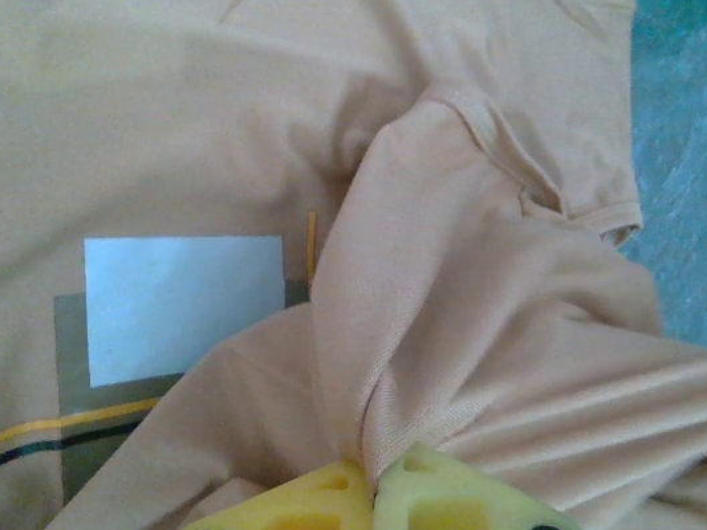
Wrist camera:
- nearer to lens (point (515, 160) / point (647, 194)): Point (515, 160).
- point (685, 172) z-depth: 35 cm.
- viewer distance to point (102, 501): 14 cm.
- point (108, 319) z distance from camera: 15 cm.
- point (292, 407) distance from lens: 15 cm.
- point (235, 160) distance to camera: 17 cm.
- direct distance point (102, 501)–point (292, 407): 6 cm.
